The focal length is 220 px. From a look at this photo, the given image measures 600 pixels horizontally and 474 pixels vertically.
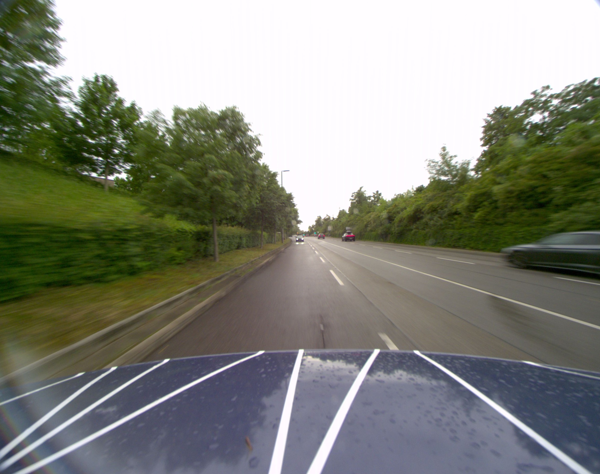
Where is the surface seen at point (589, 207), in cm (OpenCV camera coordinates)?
(1163, -119, 887)

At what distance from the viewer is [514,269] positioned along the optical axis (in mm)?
8979

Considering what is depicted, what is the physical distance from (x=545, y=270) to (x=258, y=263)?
1151 centimetres

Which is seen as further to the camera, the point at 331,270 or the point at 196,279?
the point at 331,270

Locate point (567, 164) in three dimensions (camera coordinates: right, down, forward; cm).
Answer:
(1333, -360, 1103)

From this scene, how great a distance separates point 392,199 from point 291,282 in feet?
107

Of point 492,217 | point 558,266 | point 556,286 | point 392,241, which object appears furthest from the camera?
point 392,241

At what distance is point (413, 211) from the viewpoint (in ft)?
76.0

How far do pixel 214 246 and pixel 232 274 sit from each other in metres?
2.90

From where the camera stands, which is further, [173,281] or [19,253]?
[173,281]

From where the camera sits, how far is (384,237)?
3230 cm

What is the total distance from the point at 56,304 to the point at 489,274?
12.0 metres

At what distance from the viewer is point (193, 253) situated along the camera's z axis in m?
8.86

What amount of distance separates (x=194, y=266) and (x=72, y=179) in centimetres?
1466

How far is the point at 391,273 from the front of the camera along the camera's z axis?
9.12 meters

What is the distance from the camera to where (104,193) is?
16961 millimetres

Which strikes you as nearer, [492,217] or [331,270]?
[331,270]

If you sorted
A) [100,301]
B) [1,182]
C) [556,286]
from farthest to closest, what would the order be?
1. [1,182]
2. [556,286]
3. [100,301]

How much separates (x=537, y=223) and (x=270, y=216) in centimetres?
1614

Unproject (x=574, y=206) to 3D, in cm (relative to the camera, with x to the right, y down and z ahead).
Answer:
(1253, -140, 1009)

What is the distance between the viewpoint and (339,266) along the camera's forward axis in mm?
11562

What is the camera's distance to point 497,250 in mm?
13039

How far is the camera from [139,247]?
5725mm
